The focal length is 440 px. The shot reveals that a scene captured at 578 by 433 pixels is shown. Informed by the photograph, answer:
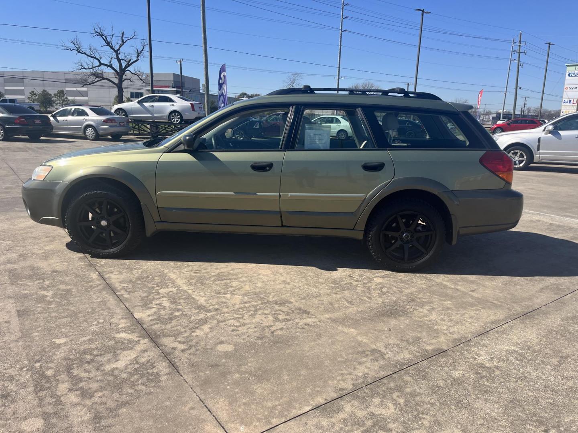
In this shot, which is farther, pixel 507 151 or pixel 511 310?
pixel 507 151

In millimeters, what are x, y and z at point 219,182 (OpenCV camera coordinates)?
(-689, -336, 4340)

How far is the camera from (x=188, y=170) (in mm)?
4367

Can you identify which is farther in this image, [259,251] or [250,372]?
[259,251]

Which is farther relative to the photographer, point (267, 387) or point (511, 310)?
point (511, 310)

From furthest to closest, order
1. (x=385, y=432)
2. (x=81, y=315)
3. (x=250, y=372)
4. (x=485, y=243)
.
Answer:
(x=485, y=243) > (x=81, y=315) > (x=250, y=372) > (x=385, y=432)

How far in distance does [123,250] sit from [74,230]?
53 cm

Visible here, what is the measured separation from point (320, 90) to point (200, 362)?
10.3 ft

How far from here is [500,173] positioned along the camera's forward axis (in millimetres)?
4312

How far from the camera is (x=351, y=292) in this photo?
12.9 feet

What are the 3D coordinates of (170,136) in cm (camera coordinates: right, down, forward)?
(-127, -86, 473)

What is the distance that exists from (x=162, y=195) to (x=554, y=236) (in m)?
5.15

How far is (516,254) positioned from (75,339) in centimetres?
469

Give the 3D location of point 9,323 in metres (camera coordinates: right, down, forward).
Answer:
(-2.02, 0.78, 3.18)

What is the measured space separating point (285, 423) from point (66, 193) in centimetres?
342

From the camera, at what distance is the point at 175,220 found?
4500mm

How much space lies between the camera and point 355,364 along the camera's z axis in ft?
9.22

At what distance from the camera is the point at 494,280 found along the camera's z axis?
4.34 m

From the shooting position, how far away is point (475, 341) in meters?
3.14

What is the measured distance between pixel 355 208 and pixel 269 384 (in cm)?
214

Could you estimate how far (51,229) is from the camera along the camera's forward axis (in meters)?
5.65

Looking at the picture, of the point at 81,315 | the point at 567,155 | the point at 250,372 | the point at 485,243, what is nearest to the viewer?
the point at 250,372

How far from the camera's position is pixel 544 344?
10.2ft
